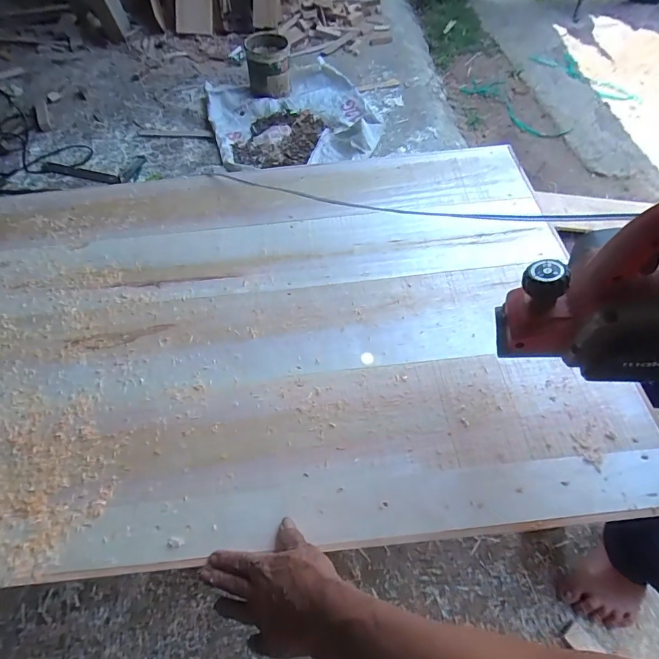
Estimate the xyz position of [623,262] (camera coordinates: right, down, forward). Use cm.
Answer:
(26.0, -5.9, 34.7)

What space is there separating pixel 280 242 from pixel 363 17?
1.944 m

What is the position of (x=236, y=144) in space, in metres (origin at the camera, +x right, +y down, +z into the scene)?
(-0.342, -0.679, 1.441)

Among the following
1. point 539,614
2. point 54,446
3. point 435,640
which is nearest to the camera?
point 435,640

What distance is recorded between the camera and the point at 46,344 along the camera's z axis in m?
0.621

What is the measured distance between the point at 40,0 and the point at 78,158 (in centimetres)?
101.4

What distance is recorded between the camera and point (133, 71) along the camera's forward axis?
65.17 inches

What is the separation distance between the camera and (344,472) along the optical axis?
1.665 feet

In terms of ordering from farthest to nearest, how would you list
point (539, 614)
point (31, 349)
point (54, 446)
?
point (539, 614) → point (31, 349) → point (54, 446)

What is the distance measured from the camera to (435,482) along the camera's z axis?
0.497 metres

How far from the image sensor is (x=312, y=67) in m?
1.682

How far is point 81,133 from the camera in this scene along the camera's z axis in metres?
1.475

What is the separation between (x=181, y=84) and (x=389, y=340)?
1.647 m

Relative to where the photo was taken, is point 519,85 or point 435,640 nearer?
point 435,640

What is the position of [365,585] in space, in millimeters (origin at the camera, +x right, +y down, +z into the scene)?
(67, 473, 726)

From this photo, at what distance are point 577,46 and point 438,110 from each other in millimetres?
1117

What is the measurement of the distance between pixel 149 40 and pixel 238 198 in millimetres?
1644

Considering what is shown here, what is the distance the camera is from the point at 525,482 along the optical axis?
19.38 inches

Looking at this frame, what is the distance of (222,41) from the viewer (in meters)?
1.736

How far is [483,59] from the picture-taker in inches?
80.21

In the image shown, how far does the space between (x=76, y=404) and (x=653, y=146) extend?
2.178 metres

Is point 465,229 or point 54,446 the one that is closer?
point 54,446

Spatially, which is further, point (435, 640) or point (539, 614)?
point (539, 614)
